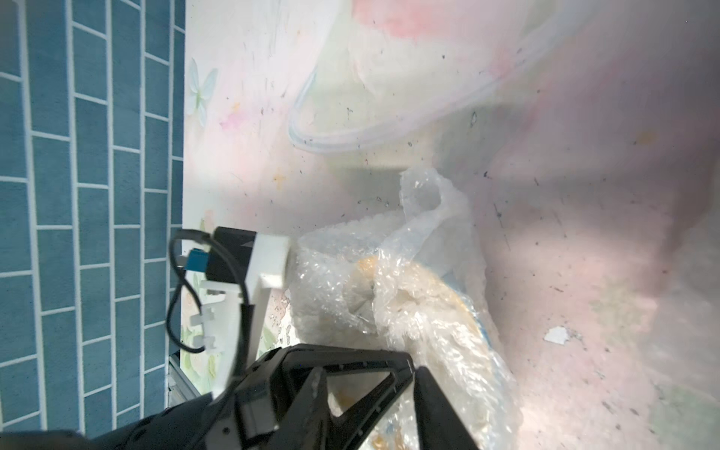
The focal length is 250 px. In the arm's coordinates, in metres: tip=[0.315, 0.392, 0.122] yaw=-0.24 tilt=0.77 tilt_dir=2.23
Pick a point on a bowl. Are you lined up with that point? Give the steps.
Bowl: pixel (428, 300)
Going straight down, the gripper lands at: (453, 303)
Gap right in the image ≈ 0.004 m
Gap up in the image ≈ 0.016 m
Image right, in the arm's axes = (cos(yaw), sin(yaw)) = (cos(-0.24), sin(-0.24)) = (0.971, -0.238)
Image up, in the arm's axes = (-sin(yaw), cos(yaw)) = (0.238, 0.971)
Move = gap right × image right + gap up × image up = 0.004 × (0.971, -0.238) + 0.016 × (0.238, 0.971) = (0.008, 0.015) m
Goal = tip + move = (0.315, 0.392) + (0.008, 0.015) = (0.323, 0.407) m
Length of the move = √(0.008² + 0.015²) = 0.017 m
Lined up (within 0.02 m)? 0.017 < 0.02, so yes
